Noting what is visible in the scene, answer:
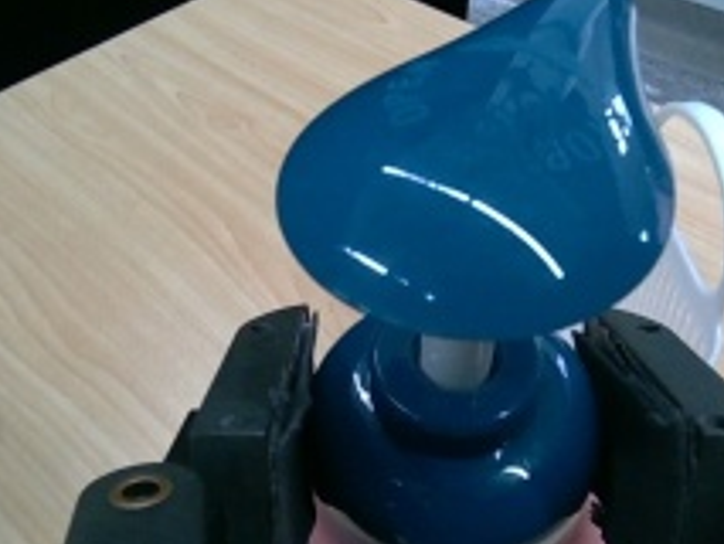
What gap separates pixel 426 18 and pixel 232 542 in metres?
0.569

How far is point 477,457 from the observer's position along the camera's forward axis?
0.241 feet

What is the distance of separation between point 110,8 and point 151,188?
82.8 cm

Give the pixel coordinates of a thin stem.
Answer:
(453,362)

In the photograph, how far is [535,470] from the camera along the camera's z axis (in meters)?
0.074

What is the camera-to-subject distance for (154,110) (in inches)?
20.69

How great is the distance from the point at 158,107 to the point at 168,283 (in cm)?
17.4

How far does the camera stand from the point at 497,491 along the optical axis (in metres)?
0.072

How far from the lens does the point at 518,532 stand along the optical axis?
2.86 inches

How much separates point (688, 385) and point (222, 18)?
591 mm

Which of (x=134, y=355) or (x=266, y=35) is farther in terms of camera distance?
(x=266, y=35)

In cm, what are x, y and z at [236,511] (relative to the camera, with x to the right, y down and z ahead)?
(-1.2, 2.3, 7.0)

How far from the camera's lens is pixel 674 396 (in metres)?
0.074

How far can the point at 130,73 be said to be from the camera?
56.2cm

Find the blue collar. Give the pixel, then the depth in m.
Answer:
(453, 460), 0.073 m

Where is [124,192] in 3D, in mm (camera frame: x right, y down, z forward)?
(-148, -49, 468)

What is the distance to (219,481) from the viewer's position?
7.0cm

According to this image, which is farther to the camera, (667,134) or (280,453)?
(667,134)
